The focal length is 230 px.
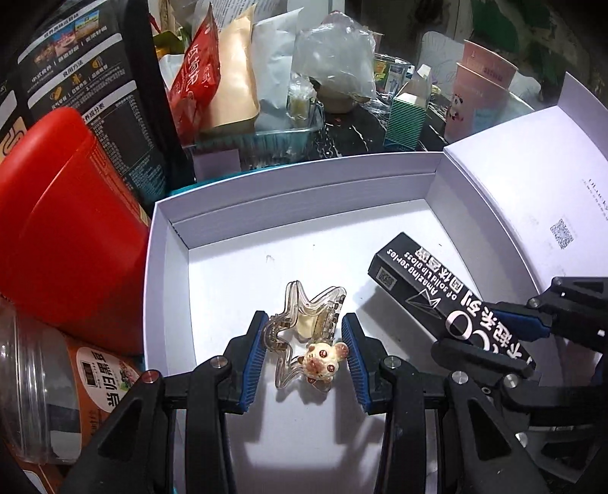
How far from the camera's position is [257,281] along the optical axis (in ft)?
0.519

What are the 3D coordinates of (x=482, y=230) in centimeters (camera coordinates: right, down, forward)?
(13.3, -2.0, 13.5)

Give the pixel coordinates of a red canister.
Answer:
(65, 228)

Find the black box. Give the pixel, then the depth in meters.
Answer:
(429, 296), 0.097 meters

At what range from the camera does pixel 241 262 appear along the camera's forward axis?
16.6 cm

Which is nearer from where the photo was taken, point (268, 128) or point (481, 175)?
point (481, 175)

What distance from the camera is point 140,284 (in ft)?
0.351

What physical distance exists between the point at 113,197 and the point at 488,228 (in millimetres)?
232

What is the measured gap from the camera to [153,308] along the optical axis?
99 millimetres

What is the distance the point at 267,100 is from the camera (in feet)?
0.629

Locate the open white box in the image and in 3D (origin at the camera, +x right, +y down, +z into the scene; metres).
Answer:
[304,182], at (0.001, -0.050, 0.152)

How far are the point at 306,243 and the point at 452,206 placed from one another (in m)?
0.126

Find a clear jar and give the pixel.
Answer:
(42, 384)

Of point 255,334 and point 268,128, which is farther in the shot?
point 268,128

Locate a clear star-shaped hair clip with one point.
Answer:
(304, 334)

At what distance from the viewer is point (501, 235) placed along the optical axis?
117mm

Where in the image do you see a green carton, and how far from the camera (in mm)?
(407,114), 211 mm

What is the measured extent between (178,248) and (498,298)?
240 mm

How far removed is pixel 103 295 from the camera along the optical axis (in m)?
0.084

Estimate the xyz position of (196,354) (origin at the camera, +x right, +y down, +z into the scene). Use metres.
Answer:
(-0.069, 0.063, 0.132)

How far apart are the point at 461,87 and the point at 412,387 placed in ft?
1.178

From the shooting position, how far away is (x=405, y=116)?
214mm

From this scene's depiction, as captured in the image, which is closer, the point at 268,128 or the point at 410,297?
the point at 410,297
